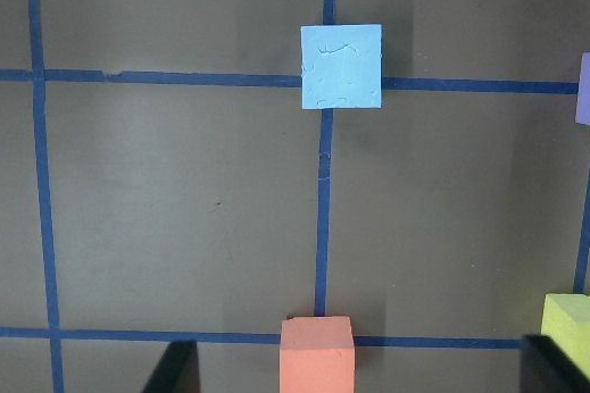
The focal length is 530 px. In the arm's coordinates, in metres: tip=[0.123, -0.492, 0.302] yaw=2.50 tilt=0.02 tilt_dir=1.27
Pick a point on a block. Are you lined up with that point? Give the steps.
Block: at (316, 345)
Spot straight below the gripper: (330, 180)
Error right in the image ≈ -0.015 m
Error up in the image ≈ -0.132 m
Image right, in the arm's axes = (cos(yaw), sin(yaw)) = (cos(2.50), sin(2.50)) = (-0.801, 0.598)
Image up, in the arm's axes = (-sin(yaw), cos(yaw)) = (-0.598, -0.801)
Move = error right × image right + error up × image up = -0.015 × (-0.801, 0.598) + (-0.132) × (-0.598, -0.801) = (0.091, 0.097) m
New position = tip + move = (0.123, -0.492) + (0.091, 0.097) = (0.214, -0.395) m
Distance to move = √(0.091² + 0.097²) = 0.133 m
Lined up (within 0.02 m)? 0.133 ≥ 0.02, so no
